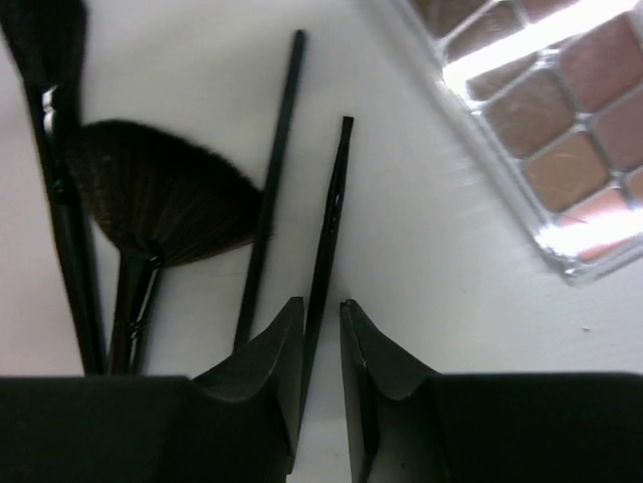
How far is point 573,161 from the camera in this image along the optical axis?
11.8 cm

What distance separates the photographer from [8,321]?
0.18 meters

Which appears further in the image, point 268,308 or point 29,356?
point 29,356

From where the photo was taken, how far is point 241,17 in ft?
0.39

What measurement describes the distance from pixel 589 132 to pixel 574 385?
10.8cm

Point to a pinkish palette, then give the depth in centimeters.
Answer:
(563, 121), 11.4 centimeters

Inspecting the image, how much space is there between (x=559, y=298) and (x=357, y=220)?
0.08 m

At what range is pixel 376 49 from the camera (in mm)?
116

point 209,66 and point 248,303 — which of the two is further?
point 248,303

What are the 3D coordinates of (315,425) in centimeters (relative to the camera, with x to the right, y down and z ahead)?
(-0.6, 7.9, 17.4)

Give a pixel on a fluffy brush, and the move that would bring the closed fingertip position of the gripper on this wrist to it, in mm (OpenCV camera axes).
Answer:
[45, 41], offset (-84, -84, -29)

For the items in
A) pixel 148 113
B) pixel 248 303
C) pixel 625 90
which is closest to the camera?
pixel 625 90

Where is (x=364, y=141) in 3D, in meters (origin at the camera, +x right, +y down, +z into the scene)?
(0.011, -0.034, 0.126)

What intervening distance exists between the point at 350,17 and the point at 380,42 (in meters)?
0.01

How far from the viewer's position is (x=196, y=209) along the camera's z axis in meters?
0.14

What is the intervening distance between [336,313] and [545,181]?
0.08 metres

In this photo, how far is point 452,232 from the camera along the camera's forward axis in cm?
13.4

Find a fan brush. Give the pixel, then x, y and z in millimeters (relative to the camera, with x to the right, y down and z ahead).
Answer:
[162,192], at (-56, -18, 132)

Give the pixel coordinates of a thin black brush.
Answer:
(331, 222)

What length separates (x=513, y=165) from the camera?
0.12m

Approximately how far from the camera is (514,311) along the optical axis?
0.14 meters
